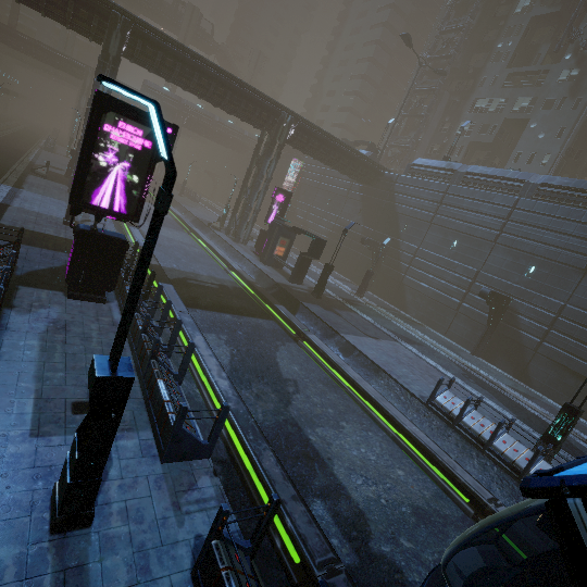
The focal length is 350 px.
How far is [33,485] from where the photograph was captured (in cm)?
509

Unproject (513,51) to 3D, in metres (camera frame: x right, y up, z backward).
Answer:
(26.88, 29.75, -43.39)

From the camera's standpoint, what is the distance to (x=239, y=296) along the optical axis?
21270 millimetres

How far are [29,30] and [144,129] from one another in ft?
266

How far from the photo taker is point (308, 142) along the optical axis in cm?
3132

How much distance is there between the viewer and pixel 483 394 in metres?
18.7

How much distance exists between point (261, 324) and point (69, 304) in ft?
31.7

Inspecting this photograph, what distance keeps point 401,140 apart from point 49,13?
47.3 meters

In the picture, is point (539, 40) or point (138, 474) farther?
point (539, 40)

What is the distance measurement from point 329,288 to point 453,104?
37415 mm

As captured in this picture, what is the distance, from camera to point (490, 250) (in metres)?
27.9

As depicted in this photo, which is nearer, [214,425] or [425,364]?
[214,425]

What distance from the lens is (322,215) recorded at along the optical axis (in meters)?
43.9

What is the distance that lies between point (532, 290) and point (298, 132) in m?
22.1

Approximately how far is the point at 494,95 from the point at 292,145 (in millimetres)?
30289

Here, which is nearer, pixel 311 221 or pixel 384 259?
pixel 384 259

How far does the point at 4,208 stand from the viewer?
1573 centimetres

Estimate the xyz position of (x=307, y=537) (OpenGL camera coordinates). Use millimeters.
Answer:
(237, -4615, -6739)

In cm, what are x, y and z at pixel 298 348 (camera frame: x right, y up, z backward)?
(19, -269, -1728)

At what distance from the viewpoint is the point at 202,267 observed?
2385cm

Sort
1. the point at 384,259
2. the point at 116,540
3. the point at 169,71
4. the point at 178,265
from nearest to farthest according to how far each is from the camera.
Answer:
the point at 116,540 < the point at 178,265 < the point at 169,71 < the point at 384,259

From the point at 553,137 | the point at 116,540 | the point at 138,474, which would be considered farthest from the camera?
the point at 553,137

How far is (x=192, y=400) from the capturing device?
9867 mm
